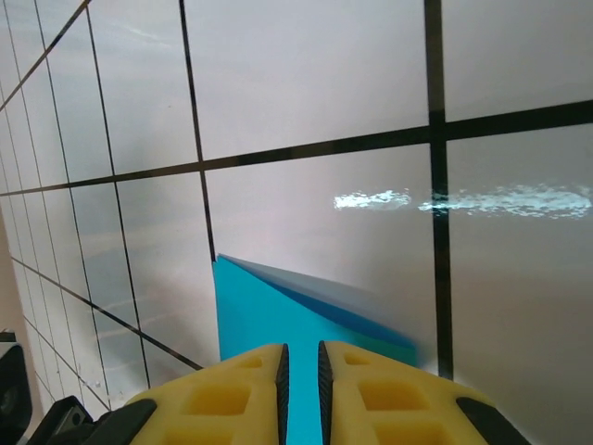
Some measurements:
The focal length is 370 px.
(1) Order the spot at pixel (323, 259) and the spot at pixel (583, 274) by distance to the camera: which is closest?
(A) the spot at pixel (323, 259) (B) the spot at pixel (583, 274)
Solution: B
(2) Assess if the spot at pixel (528, 363) is at a larger distance from the camera than the spot at pixel (215, 241).
(A) Yes (B) No
Solution: B
(3) Less than 0.042 meters between the lens and the spot at pixel (490, 182)?
(A) Yes (B) No
Solution: B
(4) What's the camera depth reading for the spot at pixel (463, 184)?
(A) 0.080 meters (B) 0.154 meters
Solution: A
(5) I want to know how far the spot at pixel (541, 61) is from the camera.
(A) 0.067 meters (B) 0.136 meters
Solution: A
(6) Determine the distance from the spot at pixel (583, 274) to the spot at pixel (463, 184).
(A) 0.122 meters (B) 0.046 meters (C) 0.028 meters (D) 0.075 meters
Solution: C
